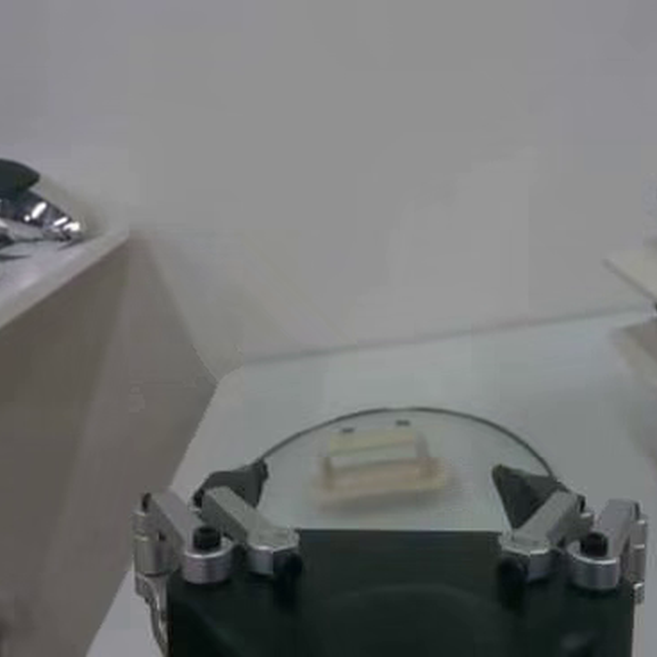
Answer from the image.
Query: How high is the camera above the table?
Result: 33.4 cm
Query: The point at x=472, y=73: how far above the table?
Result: 29.7 cm
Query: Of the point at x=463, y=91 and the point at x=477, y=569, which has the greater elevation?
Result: the point at x=463, y=91
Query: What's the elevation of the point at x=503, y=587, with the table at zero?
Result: 23.0 cm
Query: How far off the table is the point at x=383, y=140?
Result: 24.5 cm
